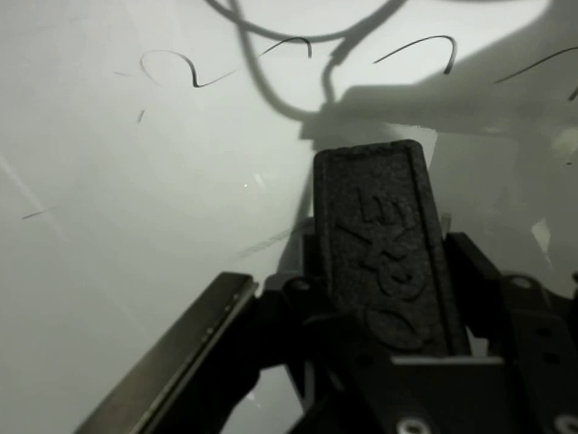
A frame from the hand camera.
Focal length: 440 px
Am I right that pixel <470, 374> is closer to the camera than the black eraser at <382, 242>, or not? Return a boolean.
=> True
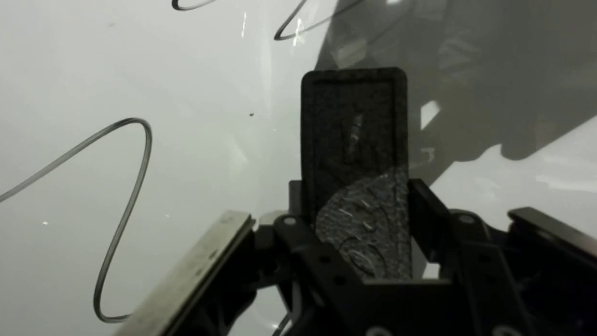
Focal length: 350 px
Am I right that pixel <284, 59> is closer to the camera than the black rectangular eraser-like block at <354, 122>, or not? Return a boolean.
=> False
